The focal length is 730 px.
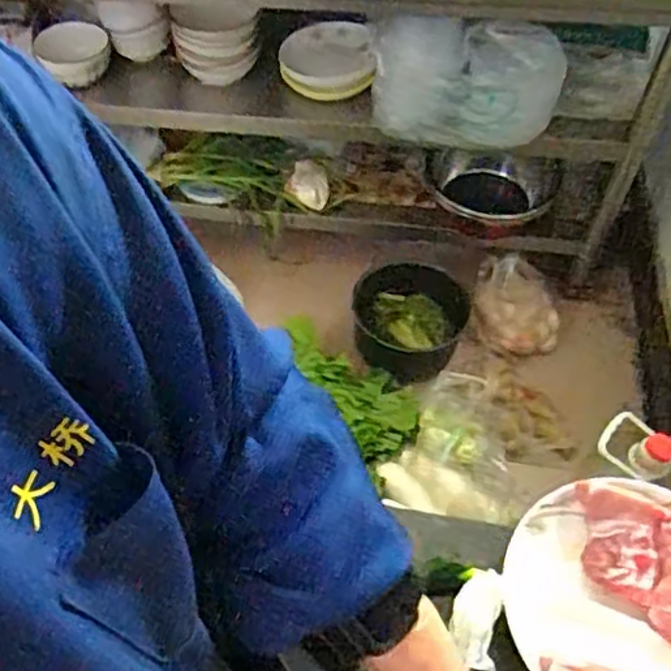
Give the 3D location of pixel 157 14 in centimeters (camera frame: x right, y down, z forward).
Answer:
(-36.3, -65.4, 143.8)

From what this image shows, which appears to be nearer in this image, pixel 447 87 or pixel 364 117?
pixel 447 87

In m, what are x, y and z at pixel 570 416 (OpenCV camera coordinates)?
(0.484, 0.167, 1.588)

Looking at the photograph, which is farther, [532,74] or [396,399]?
[396,399]

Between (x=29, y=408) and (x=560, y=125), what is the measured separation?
1444mm

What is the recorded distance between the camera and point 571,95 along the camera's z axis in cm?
148.9

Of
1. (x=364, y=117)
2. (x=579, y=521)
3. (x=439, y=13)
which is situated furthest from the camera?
(x=364, y=117)

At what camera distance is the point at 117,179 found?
27.4 centimetres

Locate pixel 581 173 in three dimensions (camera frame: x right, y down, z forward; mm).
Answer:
(502, -334, 1549)

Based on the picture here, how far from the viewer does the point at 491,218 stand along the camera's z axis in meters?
1.598

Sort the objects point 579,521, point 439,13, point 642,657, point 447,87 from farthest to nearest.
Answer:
point 447,87 > point 439,13 > point 579,521 > point 642,657

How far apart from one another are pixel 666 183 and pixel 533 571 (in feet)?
4.001

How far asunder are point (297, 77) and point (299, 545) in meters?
1.262

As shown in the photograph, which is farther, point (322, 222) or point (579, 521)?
point (322, 222)

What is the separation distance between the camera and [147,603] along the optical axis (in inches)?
12.19

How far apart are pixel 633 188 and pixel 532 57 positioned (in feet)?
1.730

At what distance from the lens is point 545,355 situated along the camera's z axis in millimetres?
1746

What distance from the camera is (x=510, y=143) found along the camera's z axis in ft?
4.576

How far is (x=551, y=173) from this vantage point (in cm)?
156.6

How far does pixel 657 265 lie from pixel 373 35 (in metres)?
0.793

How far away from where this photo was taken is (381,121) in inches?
59.10

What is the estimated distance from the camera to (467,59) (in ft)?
4.207

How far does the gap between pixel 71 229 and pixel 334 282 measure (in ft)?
4.940
